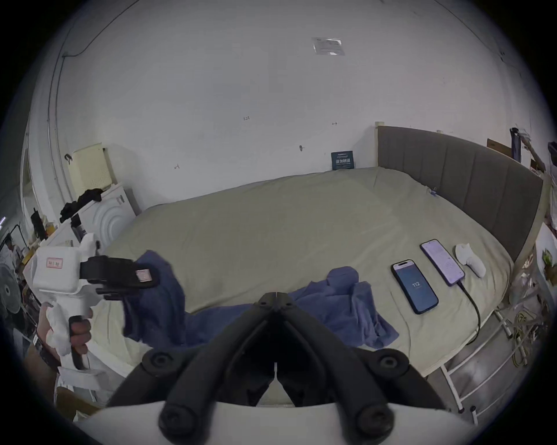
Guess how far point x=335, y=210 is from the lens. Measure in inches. Roughly 24 inches.
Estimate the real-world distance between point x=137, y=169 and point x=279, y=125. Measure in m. Close to 1.29 metres.
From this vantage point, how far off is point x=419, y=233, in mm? I'd estimate 400 millimetres.
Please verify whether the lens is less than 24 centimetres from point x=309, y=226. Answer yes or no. No
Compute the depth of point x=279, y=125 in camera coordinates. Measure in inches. Maybe 39 inches.
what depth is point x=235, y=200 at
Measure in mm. About 897 millimetres.
